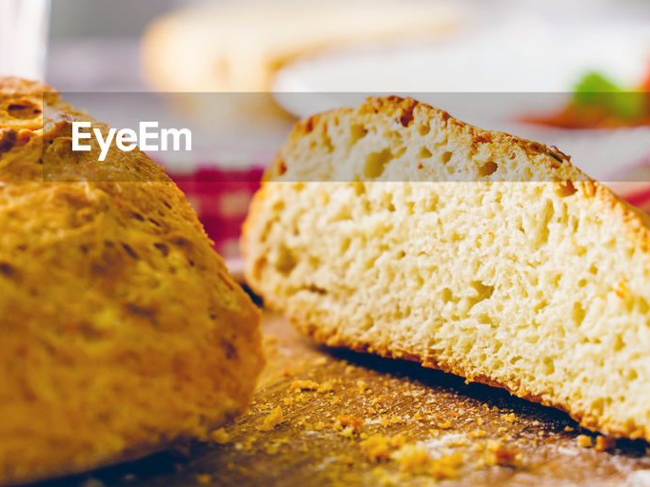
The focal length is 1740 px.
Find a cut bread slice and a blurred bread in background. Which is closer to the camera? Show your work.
Cut bread slice: pixel (495, 269), depth ≈ 39.6 cm
Blurred bread in background: pixel (276, 35), depth ≈ 74.0 cm
Comparison: 39.6 < 74.0
Closer to the camera: cut bread slice
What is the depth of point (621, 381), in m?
0.377
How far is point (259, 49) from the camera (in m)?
0.718
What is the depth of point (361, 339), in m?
0.423
